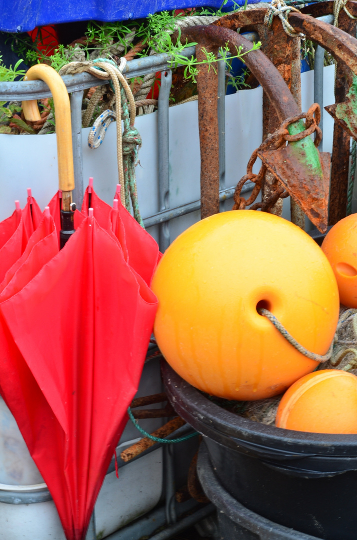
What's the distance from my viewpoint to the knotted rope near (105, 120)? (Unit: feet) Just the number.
5.3

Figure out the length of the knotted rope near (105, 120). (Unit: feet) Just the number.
1.1

